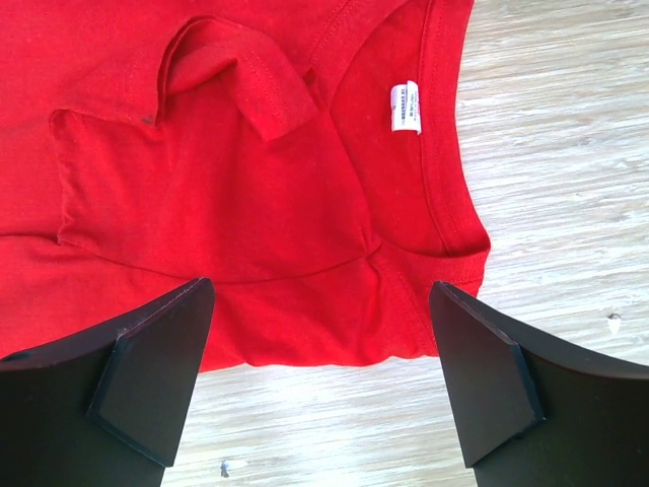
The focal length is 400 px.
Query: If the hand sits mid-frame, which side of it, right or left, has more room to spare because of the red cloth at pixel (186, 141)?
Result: Right
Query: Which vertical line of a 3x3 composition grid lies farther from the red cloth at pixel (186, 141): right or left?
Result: Right
